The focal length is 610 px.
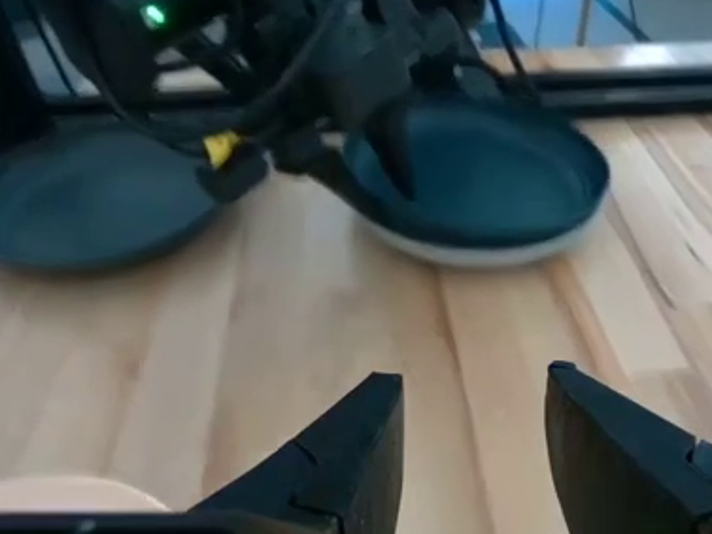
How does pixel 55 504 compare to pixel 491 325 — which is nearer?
pixel 55 504

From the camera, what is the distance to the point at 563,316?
0.37 metres

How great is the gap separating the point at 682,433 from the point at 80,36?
29.7 centimetres

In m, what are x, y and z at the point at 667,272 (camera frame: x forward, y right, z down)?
(0.397, 0.214, 0.004)

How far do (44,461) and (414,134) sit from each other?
34.7cm

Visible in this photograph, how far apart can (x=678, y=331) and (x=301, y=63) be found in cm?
27.1

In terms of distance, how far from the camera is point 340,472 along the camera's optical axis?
0.219 ft

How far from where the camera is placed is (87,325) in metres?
0.40

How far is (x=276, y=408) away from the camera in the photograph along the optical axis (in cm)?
33.8

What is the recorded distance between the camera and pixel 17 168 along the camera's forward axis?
51.2cm

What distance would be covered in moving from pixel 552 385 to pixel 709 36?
347.4cm

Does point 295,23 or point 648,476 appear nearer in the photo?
point 648,476

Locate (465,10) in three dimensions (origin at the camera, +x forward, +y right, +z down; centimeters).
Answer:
(50.9, 9.3, -21.5)

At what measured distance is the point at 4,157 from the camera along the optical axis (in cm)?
51.4

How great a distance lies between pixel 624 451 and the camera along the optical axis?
2.69 inches

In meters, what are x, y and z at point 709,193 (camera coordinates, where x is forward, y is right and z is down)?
(0.465, 0.286, -0.060)

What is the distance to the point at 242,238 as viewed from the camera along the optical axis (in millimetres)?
457

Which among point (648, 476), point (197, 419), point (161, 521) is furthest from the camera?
point (197, 419)

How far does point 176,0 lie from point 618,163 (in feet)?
1.23

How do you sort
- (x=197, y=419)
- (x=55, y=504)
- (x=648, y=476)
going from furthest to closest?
1. (x=197, y=419)
2. (x=55, y=504)
3. (x=648, y=476)

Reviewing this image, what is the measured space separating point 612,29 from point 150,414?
3282 millimetres

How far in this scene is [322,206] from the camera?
480 millimetres

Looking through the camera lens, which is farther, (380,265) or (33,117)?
(33,117)
